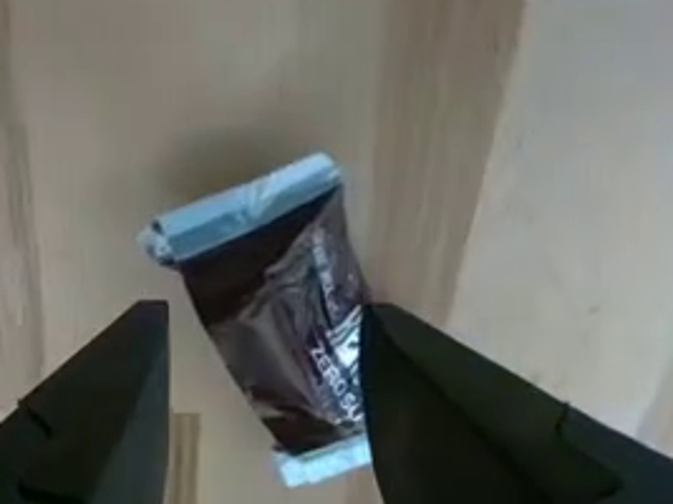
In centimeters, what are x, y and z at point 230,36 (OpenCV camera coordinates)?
(-1.5, -3.1, 11.6)

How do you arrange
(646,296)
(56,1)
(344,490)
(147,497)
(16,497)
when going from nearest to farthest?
(16,497) < (147,497) < (56,1) < (646,296) < (344,490)

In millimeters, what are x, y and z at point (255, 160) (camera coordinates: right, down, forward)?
(-13, -14, 128)

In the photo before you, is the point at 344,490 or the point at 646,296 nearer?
the point at 646,296

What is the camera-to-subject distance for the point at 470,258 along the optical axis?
0.476 ft

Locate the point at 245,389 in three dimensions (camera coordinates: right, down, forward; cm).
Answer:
(-1.5, 2.1, 13.0)

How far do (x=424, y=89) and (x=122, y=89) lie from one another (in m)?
0.045

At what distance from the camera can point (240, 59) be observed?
0.118 meters

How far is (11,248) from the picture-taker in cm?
13.0

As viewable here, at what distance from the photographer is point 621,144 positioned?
13.6cm

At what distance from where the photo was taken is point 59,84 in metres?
0.115

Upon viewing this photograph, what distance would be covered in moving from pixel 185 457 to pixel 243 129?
0.074m

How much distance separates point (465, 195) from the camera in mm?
138

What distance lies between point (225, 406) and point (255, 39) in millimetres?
74

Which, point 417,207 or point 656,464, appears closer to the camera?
point 656,464

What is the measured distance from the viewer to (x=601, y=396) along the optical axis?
16.9cm

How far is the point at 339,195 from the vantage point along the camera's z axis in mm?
123

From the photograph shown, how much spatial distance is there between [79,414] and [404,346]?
0.036 meters

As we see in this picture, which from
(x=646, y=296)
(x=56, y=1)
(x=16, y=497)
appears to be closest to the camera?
(x=16, y=497)

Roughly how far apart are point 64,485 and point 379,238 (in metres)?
0.086

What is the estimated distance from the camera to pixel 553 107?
130mm

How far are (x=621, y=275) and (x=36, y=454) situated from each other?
115mm
